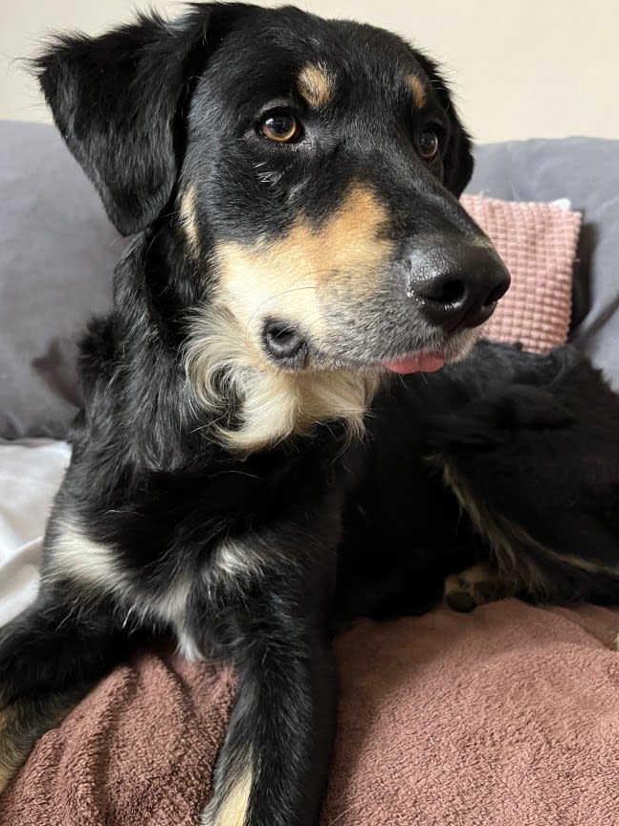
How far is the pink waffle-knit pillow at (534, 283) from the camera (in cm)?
69.3
